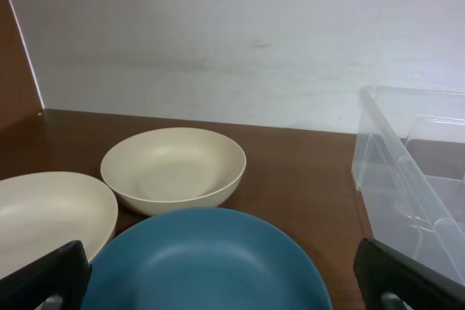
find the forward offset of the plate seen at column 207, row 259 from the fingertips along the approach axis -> About 144mm along the axis.
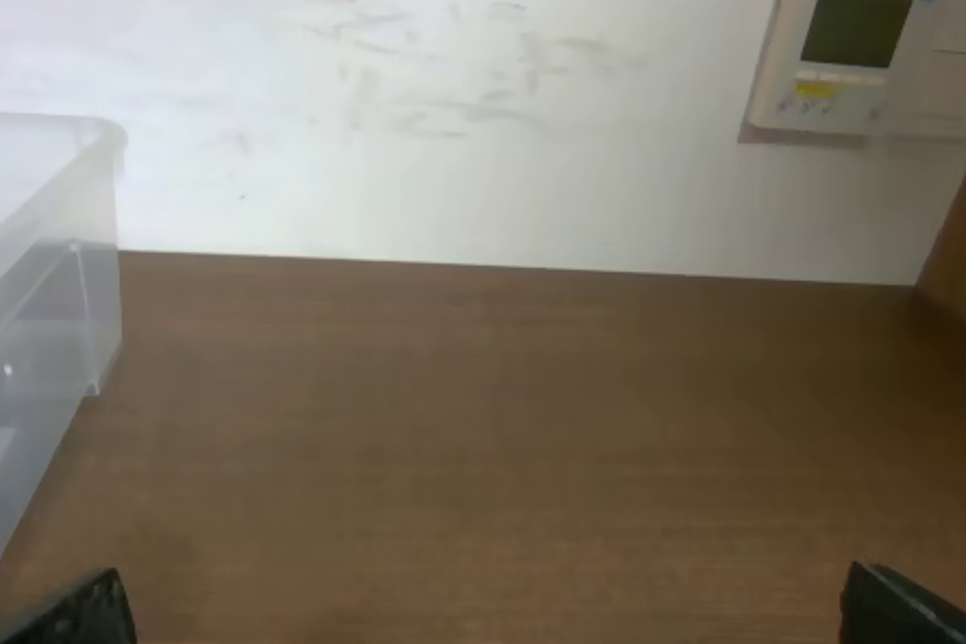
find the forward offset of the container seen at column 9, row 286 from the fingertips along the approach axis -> About 181mm along the axis.
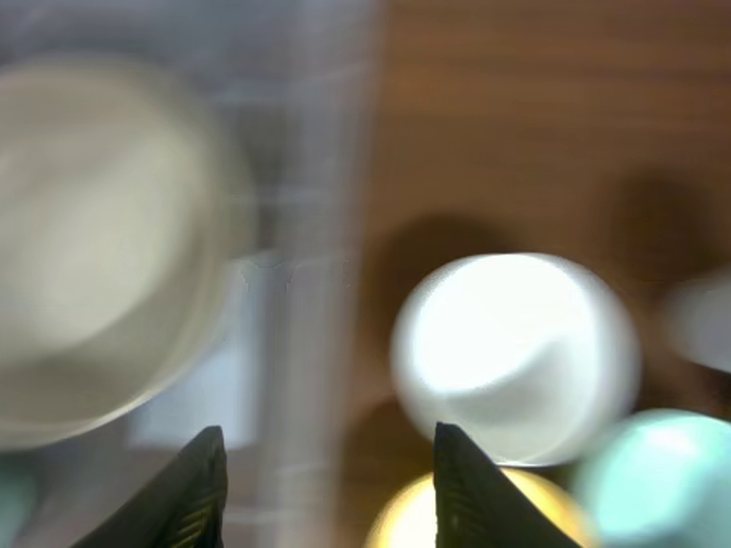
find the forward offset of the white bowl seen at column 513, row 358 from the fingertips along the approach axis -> About 201mm along the axis.
